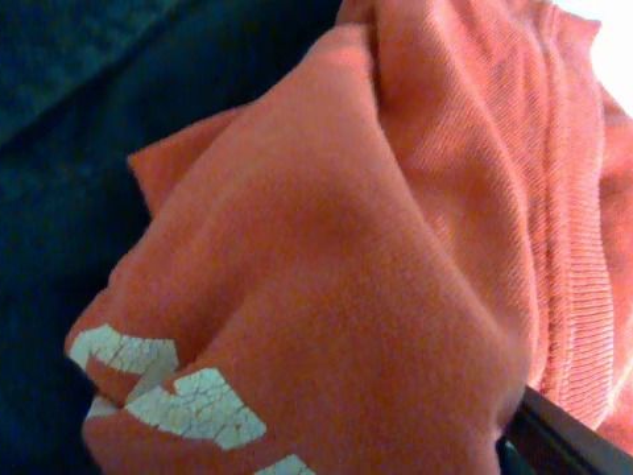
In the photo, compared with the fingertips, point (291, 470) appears lower.
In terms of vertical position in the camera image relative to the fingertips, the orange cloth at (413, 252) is further up.
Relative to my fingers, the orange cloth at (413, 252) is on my right.
